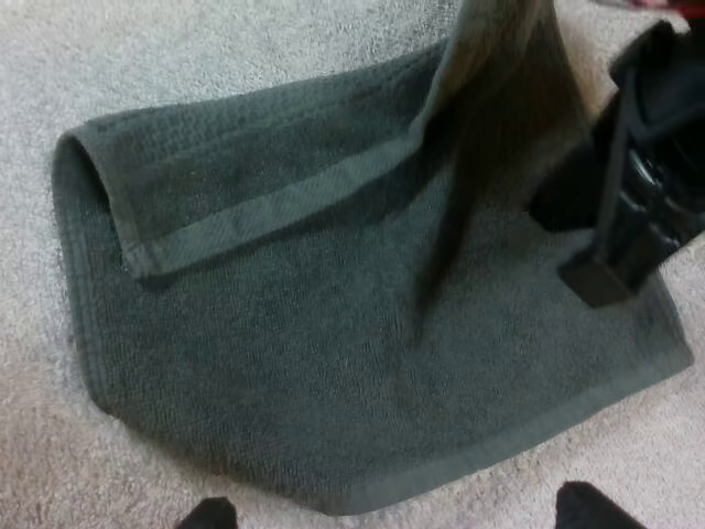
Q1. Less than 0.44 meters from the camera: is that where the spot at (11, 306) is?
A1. Yes

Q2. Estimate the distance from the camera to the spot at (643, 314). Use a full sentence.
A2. Seen from the camera, the spot at (643, 314) lies at a depth of 0.319 meters.

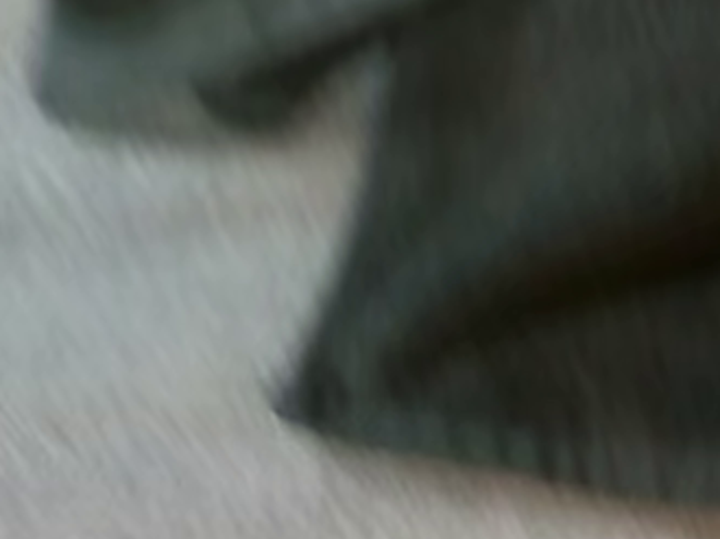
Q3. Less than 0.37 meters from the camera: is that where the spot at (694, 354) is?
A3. Yes

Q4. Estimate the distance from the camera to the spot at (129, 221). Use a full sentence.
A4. Seen from the camera, the spot at (129, 221) lies at a depth of 0.298 meters.

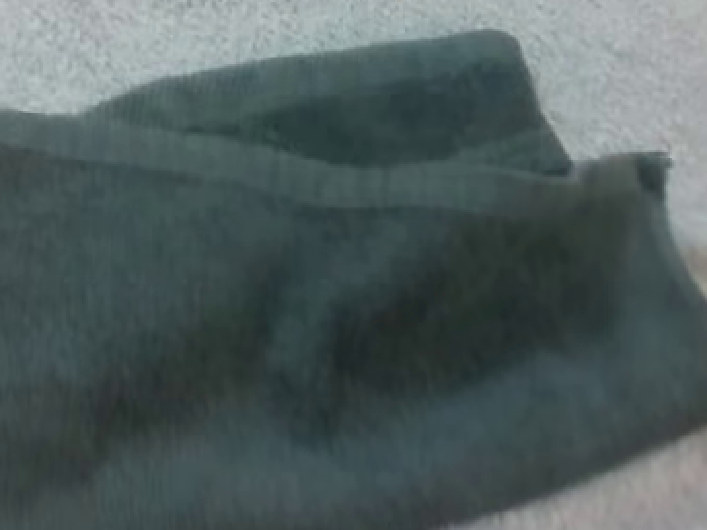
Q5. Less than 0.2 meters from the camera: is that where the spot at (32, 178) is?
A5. No

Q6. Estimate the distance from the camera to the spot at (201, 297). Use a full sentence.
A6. Seen from the camera, the spot at (201, 297) lies at a depth of 0.291 meters.

